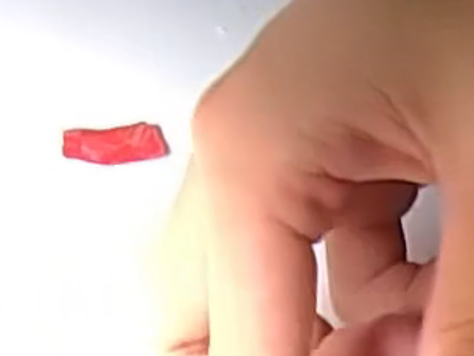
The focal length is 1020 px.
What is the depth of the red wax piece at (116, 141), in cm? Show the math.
Endpoints: (61, 150), (166, 140)
Actual size ≈ 3.1 cm
Apparent size = √((166 - 61)² + (150 - 140)²) = 105 px
Distance from the camera = focal length · actual size / apparent size = 1020 · 3.1 / 105 = 30.1 cm
